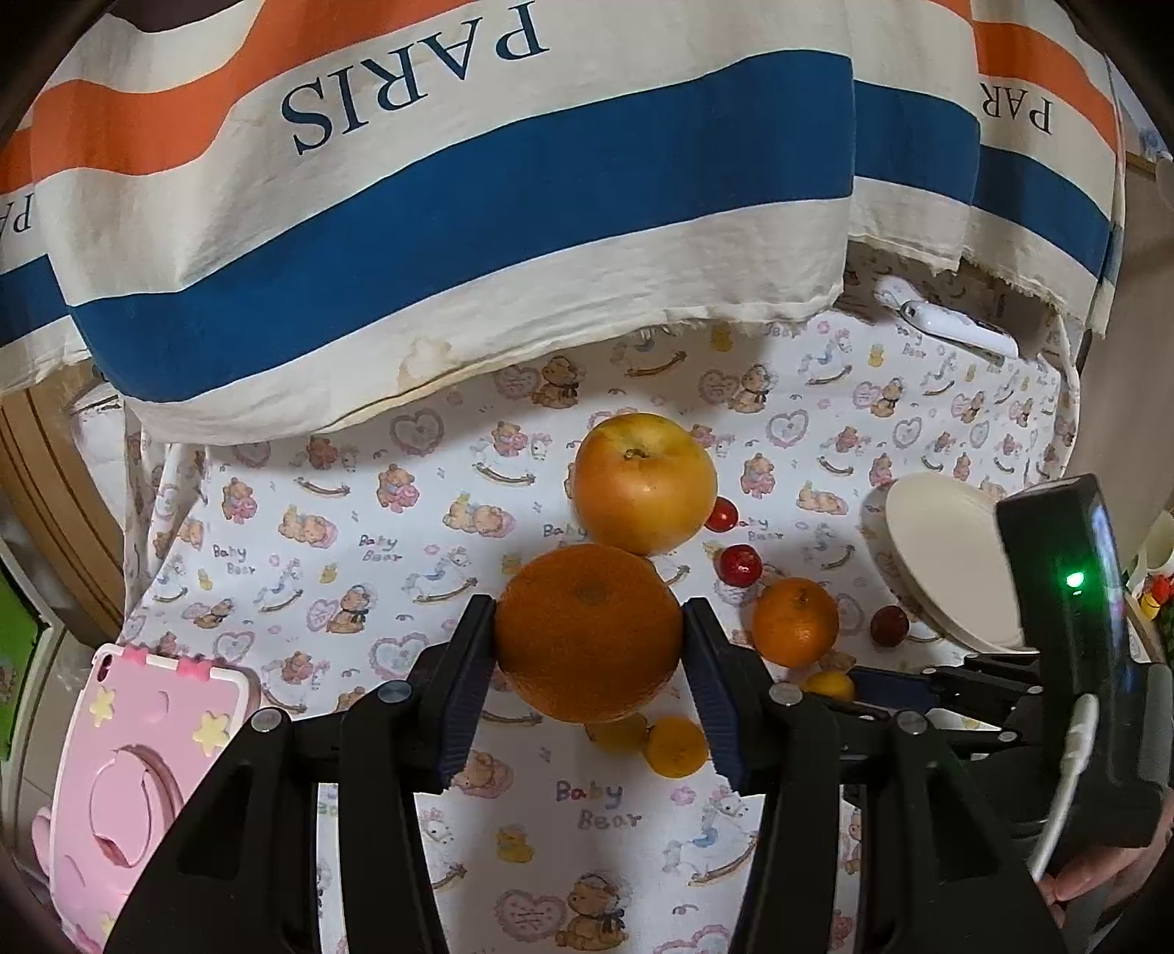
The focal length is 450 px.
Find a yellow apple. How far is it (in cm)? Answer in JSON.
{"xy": [646, 481], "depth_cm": 23.5}
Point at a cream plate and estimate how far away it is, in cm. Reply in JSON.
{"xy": [943, 531], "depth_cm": 28.8}
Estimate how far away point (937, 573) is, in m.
0.255
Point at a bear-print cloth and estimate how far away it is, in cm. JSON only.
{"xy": [315, 561], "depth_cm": 28.3}
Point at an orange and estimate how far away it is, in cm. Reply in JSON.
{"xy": [588, 627], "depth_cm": 10.1}
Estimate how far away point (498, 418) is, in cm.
28.9
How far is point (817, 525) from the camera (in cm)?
31.0
